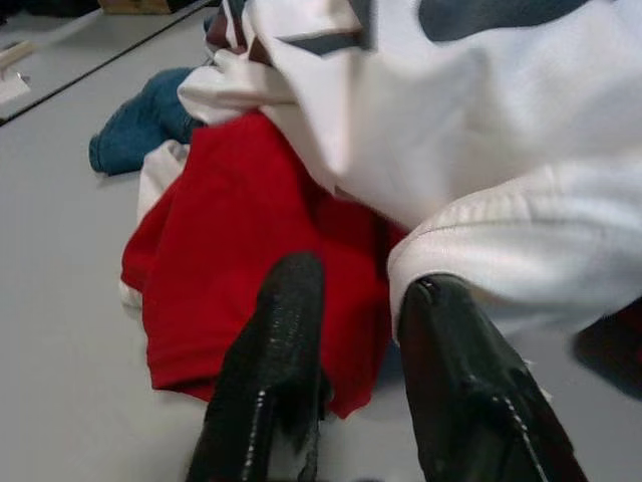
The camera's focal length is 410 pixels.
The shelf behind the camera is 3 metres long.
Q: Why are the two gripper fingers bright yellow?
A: They're black, not yellow.
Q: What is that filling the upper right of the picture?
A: A piece of white fabric
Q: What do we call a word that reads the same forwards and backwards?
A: A word that reads the same in both directions is called a palindrome.
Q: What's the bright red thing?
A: A piece of red cloth
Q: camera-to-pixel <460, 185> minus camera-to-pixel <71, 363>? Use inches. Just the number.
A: -4.5
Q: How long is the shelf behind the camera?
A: 3 metres
